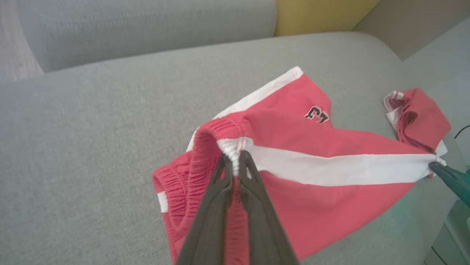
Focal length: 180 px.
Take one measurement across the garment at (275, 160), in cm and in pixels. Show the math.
Actual size ≈ 19.5 cm
Opposite edges: (239, 101), (328, 244)
Apparent size = √((328 − 239)² + (244 − 101)²) = 168 px
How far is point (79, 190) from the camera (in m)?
0.166
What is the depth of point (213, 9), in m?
0.380
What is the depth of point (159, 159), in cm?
19.6
